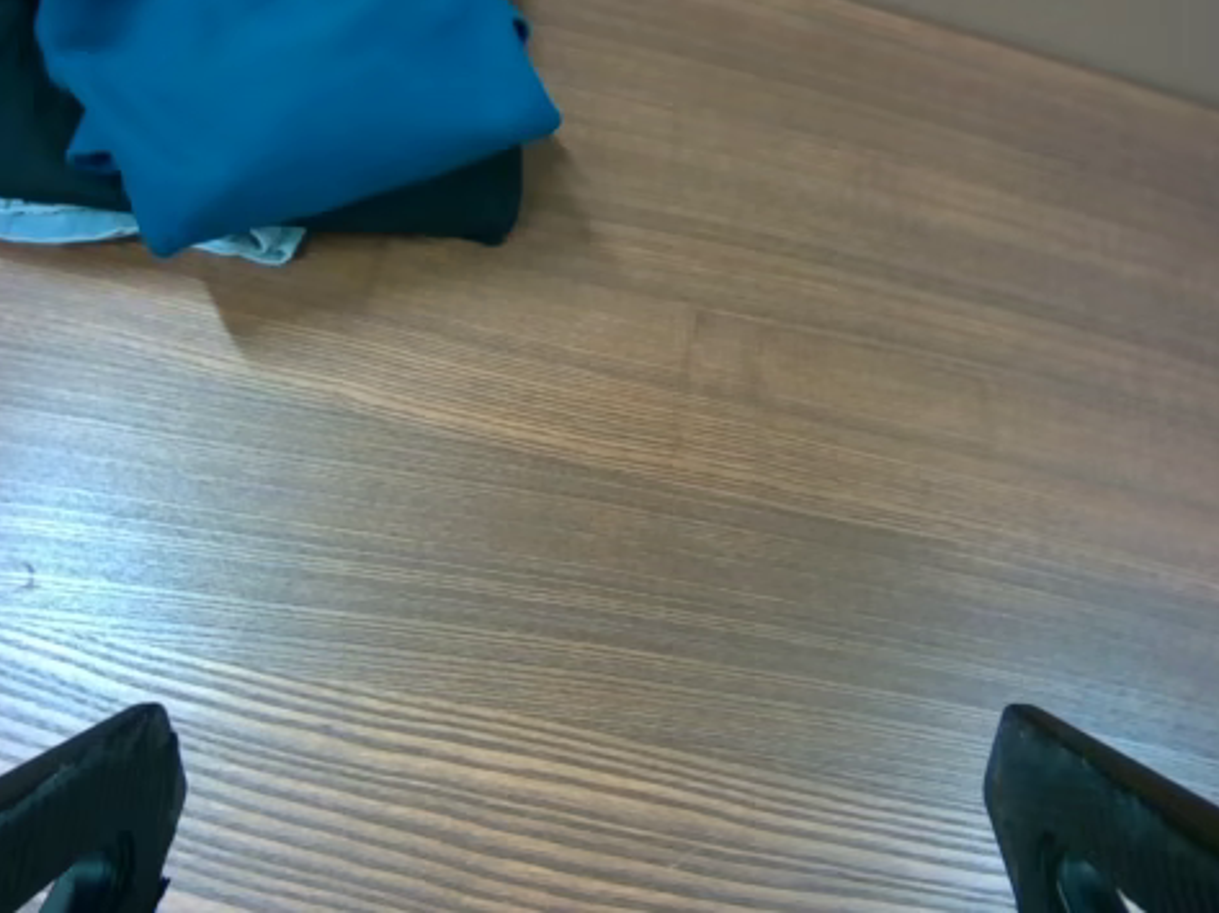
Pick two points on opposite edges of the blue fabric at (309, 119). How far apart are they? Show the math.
True span ≈ 19.2 cm
Endpoints: (83, 119), (557, 119)
Apparent span = 557 − 83 = 474 px
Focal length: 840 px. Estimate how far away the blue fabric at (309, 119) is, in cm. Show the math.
Distance = focal length × true span ÷ apparent span = 840 × 19.2 ÷ 474 = 34.0 cm
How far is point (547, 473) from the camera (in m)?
0.394
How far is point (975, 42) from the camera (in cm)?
57.8
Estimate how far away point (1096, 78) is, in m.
0.588
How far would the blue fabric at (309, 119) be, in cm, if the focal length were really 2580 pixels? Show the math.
Distance = focal length × true span ÷ apparent span = 2580 × 19.2 ÷ 474 = 104.5 cm
